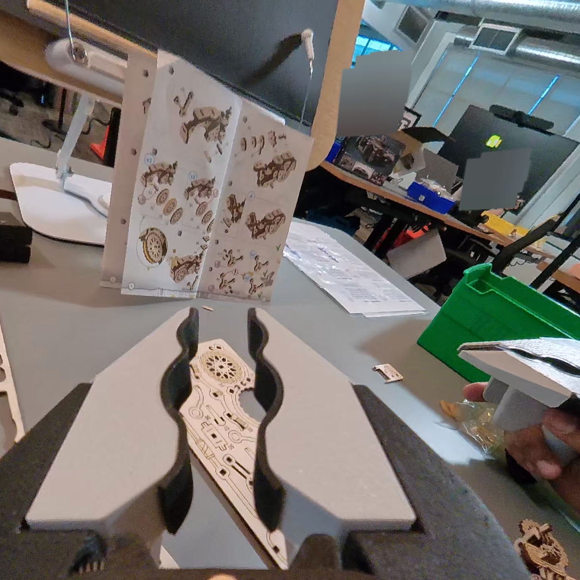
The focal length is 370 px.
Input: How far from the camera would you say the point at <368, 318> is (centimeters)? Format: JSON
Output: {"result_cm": 50.7}
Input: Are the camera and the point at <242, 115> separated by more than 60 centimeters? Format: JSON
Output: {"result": false}
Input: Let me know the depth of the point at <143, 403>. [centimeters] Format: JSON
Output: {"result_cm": 8.0}
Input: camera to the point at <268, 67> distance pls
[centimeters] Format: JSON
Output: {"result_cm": 35.7}
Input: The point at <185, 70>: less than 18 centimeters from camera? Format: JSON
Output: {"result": false}
